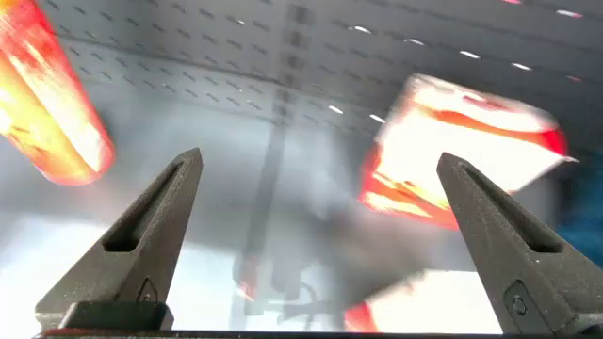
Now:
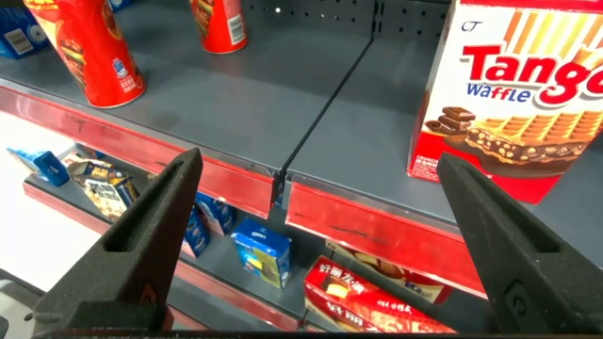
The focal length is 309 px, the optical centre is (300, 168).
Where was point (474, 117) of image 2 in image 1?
out of view
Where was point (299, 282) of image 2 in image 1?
out of view
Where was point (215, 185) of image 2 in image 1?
out of view
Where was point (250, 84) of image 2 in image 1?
hidden
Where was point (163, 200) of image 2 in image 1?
on the gripper
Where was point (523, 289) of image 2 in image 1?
on the gripper
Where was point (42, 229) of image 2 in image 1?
out of view
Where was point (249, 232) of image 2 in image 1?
out of view
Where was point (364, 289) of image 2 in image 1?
out of view
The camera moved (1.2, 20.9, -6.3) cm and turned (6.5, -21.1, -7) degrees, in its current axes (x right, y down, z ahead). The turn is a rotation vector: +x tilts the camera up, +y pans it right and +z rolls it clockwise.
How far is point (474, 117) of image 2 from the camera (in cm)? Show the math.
In image 1: out of view, so can't triangulate
Depth by eye ≈ 21.2 cm
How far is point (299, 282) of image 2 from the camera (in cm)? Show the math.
In image 1: out of view, so can't triangulate
Depth by eye ≈ 64.2 cm
